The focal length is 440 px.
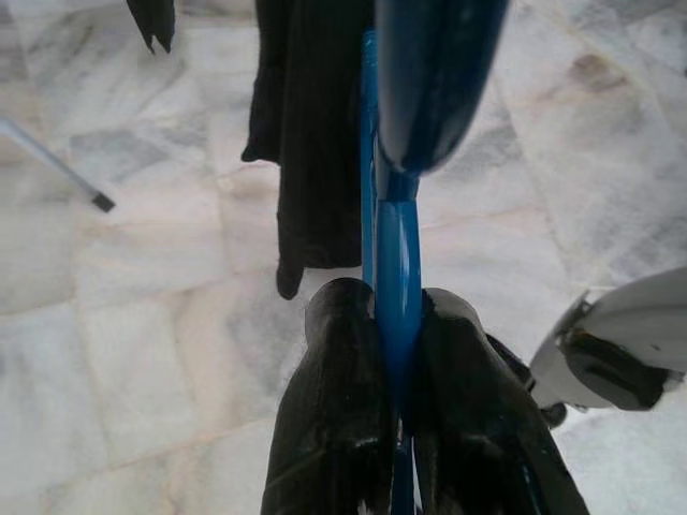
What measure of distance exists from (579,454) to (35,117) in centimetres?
116.5

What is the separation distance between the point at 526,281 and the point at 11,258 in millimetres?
923

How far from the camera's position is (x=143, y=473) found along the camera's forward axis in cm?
67.6

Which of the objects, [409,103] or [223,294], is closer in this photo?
[409,103]

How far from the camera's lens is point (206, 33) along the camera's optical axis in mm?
917

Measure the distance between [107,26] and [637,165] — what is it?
113.1 cm

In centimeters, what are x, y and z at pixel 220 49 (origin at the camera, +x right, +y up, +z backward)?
(-27.0, 43.8, -90.6)

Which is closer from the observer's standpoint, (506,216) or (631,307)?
(631,307)

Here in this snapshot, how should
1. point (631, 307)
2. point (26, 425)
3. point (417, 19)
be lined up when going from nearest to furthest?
point (417, 19)
point (631, 307)
point (26, 425)

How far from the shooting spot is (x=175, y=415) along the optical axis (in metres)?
0.701

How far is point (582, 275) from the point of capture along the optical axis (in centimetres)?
78.3

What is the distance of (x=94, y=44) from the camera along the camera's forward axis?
0.905 metres

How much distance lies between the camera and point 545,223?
2.678 feet

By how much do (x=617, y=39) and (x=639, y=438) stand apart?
2.688 ft

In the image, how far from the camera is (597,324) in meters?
0.342

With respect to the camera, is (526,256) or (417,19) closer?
(417,19)

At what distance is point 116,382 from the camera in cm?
70.9

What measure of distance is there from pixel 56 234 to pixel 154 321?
0.255 meters

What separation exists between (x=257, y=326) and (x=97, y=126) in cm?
51.9

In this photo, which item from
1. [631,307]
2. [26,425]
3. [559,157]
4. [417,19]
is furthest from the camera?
[559,157]

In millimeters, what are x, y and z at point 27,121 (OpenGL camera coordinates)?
(-636, 271, -851)

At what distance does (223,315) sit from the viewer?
2.450 feet

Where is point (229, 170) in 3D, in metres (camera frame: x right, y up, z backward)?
(-0.229, 0.169, -0.828)
